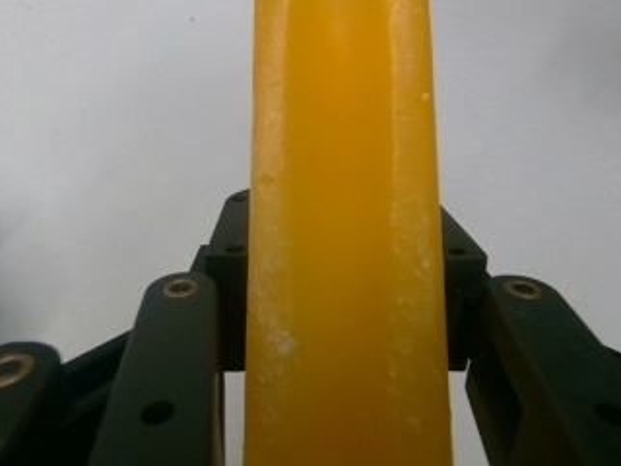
What's the distance from my viewpoint to the block seen at 346,241? Roughly is fine. Write numbers in words.
seven centimetres

Give me the depth of point 305,430. Roughly is fine. Write numbers in words.
seven centimetres

Which is nearer to us in this shot, point 614,393 or point 315,76?
point 614,393

Which has the lower depth value, point 262,187 or point 12,321?
point 262,187

If you measured straight from point 255,375 to the block seen at 346,241 with a ruler, what would you get? Roughly is fine. Write numbers in words.
three centimetres

depth from camera for point 26,399
Roughly is fine. Write numbers in words.
five centimetres

